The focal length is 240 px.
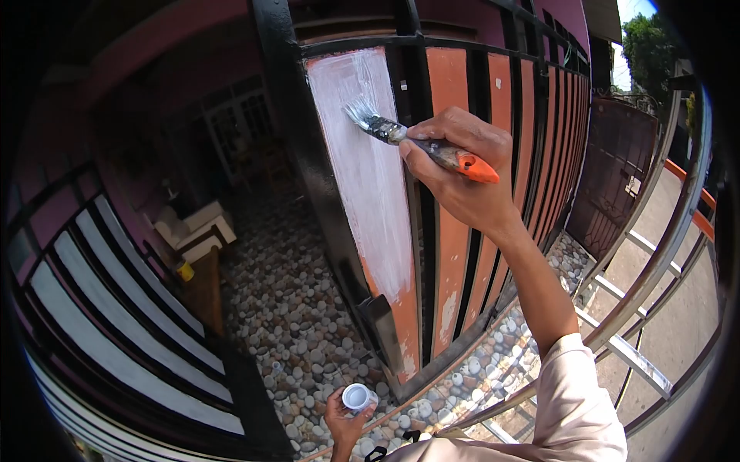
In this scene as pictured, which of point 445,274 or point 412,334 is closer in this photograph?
point 445,274

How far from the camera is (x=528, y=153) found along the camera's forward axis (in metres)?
0.540

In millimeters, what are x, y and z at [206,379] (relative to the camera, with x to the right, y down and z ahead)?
(-701, 610, 683)

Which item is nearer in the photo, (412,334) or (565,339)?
(565,339)

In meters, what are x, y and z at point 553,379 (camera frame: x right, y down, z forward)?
(0.221, 0.173, 0.183)

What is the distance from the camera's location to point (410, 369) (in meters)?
0.749

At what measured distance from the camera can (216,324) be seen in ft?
4.122

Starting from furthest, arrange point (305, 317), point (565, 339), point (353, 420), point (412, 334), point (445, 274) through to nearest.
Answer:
point (305, 317) → point (412, 334) → point (445, 274) → point (353, 420) → point (565, 339)

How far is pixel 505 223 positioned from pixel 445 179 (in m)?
0.064

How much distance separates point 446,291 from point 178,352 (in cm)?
109.9

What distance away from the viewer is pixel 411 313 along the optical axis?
51.5 centimetres

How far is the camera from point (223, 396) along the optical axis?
705 mm

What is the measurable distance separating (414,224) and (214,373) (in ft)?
3.718

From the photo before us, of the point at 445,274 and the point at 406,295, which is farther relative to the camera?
the point at 445,274

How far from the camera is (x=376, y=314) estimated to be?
1.052 feet

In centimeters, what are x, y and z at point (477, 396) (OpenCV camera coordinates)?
(63.6, 95.6, 107.6)

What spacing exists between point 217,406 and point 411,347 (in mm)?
1070

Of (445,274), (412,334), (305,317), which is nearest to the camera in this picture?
(445,274)

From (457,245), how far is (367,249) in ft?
0.805

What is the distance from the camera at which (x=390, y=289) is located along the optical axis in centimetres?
41.6

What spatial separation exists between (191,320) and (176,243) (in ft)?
5.505

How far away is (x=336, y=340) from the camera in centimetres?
150.5

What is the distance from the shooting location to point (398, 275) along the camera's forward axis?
0.409m
